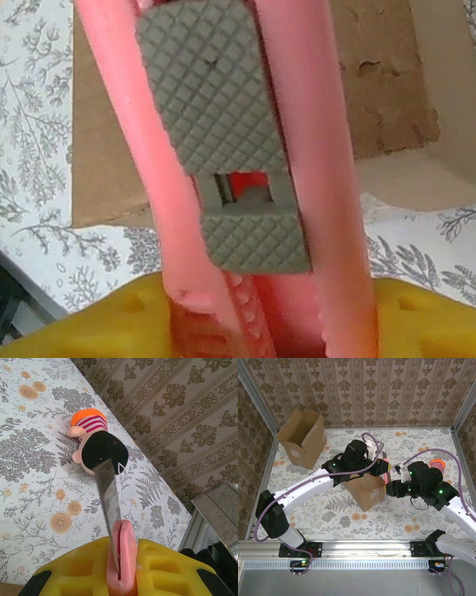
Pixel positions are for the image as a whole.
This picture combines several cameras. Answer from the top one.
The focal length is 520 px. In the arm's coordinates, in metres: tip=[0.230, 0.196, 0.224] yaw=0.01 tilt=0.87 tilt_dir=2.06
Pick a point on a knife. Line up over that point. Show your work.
Knife: at (238, 123)
Where the gripper would land: (275, 306)
Gap right in the picture ≈ 0.012 m (measured in the arm's xy plane; from this camera angle, the point appears left of the landing spot)
Gap up in the picture ≈ 0.025 m
Picture right, in the arm's axes = (cos(yaw), sin(yaw)) = (cos(0.01), sin(0.01)) = (1.000, 0.010)
Picture up, in the arm's axes = (-sin(yaw), cos(yaw)) = (-0.010, 1.000)
Move = gap right * picture right + gap up * picture up = 0.012 * (1.000, 0.010) + 0.025 * (-0.010, 1.000) = (0.012, 0.025) m
New position = tip + move = (0.230, 0.196) + (0.012, 0.025) = (0.242, 0.221) m
Distance to move = sqrt(0.012^2 + 0.025^2) = 0.028 m
Lined up to begin with (within 0.02 m)? 0.028 >= 0.02, so no
